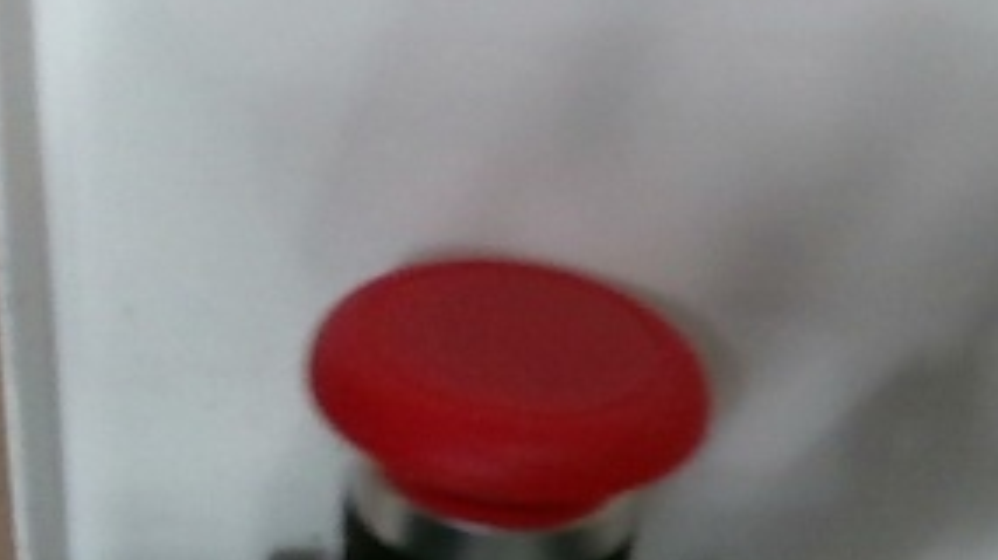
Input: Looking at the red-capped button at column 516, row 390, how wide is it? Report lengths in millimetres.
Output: 38
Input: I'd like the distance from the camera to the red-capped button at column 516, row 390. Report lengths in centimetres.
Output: 13.0
